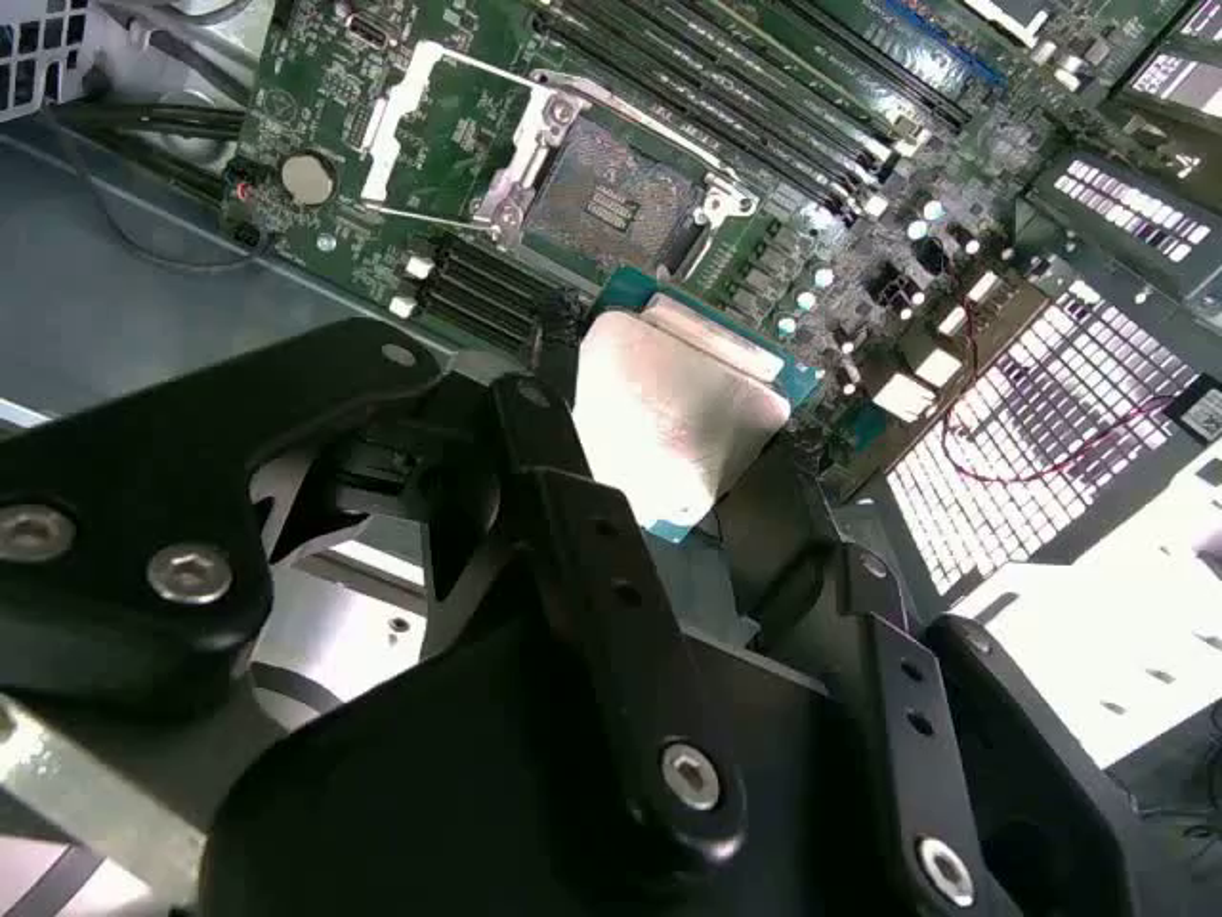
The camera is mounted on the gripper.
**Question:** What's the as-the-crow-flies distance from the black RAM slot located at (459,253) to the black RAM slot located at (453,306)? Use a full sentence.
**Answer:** The vector from the black RAM slot located at (459,253) to the black RAM slot located at (453,306) has a length of 2.6 centimetres.

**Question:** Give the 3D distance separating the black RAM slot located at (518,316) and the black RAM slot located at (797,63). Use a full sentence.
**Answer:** The distance separating the black RAM slot located at (518,316) and the black RAM slot located at (797,63) is roughly 15.1 centimetres.

